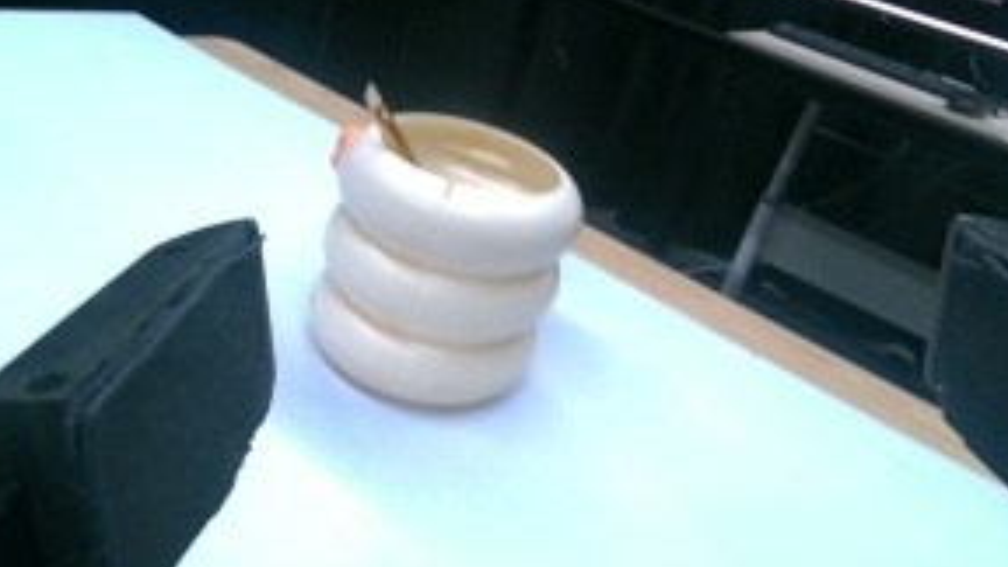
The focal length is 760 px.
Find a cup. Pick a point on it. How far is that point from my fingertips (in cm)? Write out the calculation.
Where the fingertips would meet: at (594, 247), depth ≈ 11.2 cm
Cup: at (442, 260), depth ≈ 28.5 cm
Ahead = object depth - fingertip depth = 28.5 - 11.2 = 17.3 cm
Right of the fingertips ≈ -4.3 cm
Down from the fingertips ≈ 1.5 cm
Total distance = √(ahead² + right² + down²) = √(17.3² + (-4.3)² + 1.5²) = 17.9 cm
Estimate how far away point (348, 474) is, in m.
0.274
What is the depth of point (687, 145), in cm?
217.6
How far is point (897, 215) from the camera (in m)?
1.794
